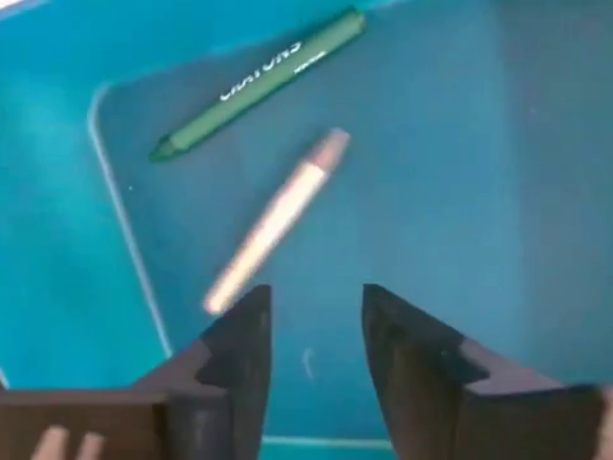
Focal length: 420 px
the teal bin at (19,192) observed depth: 13.2 centimeters.
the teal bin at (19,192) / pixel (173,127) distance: 5.6 centimeters.
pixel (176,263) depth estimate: 17.2 centimeters.
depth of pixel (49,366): 13.9 centimeters.
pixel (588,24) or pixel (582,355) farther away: Pixel (582,355).
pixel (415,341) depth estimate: 7.6 centimeters.
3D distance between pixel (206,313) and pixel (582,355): 14.3 centimeters.
